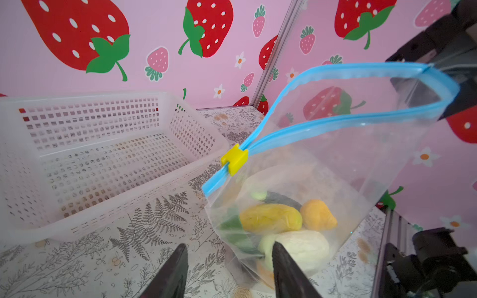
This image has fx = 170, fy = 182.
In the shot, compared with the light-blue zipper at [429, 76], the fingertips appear lower.
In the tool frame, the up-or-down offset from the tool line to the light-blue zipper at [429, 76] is 8.1 centimetres up.
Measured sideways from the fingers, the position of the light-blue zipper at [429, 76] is 19.0 centimetres to the right.
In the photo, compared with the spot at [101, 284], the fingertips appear higher.
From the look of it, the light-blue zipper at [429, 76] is 15.8 centimetres from the camera.
